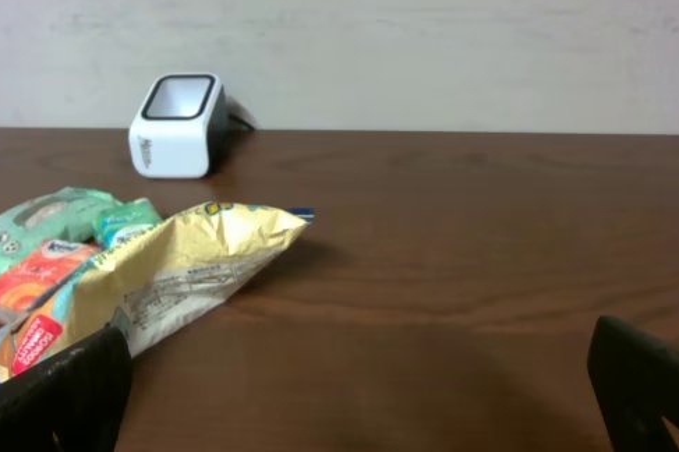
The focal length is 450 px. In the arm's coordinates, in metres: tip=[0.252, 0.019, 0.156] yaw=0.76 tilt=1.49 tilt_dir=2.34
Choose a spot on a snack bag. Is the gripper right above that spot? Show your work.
Snack bag: pixel (55, 216)
Going straight down, the gripper lands: below the image
Error right in the image ≈ -0.264 m
Error up in the image ≈ 0.266 m
Image right, in the arm's axes = (cos(yaw), sin(yaw)) = (cos(0.76), sin(0.76)) = (0.725, 0.689)
Image up, in the arm's axes = (-sin(yaw), cos(yaw)) = (-0.689, 0.725)
Move = error right * image right + error up * image up = -0.264 * (0.725, 0.689) + 0.266 * (-0.689, 0.725) = (-0.375, 0.011) m
Goal = tip + move = (0.252, 0.019) + (-0.375, 0.011) = (-0.123, 0.030) m
Length of the move = sqrt((-0.375)^2 + 0.011^2) = 0.375 m
Lined up (within 0.02 m)? 0.375 >= 0.02, so no
